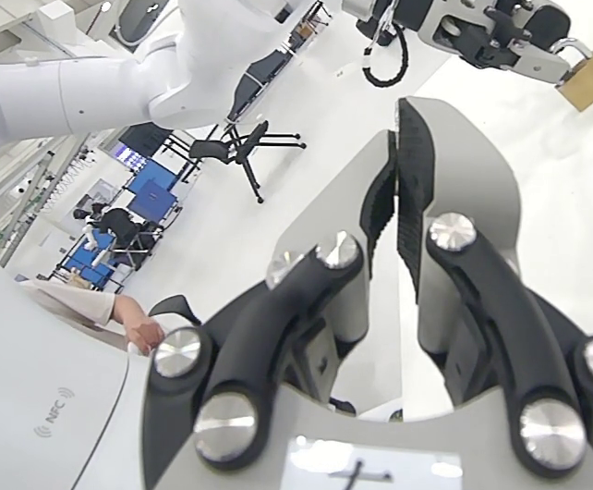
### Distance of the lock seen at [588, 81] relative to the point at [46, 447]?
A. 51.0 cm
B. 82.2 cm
A

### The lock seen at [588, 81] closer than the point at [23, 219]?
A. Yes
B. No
A

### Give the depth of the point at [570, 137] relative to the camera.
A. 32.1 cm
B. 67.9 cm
A

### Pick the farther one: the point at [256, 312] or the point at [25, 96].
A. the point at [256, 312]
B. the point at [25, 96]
B

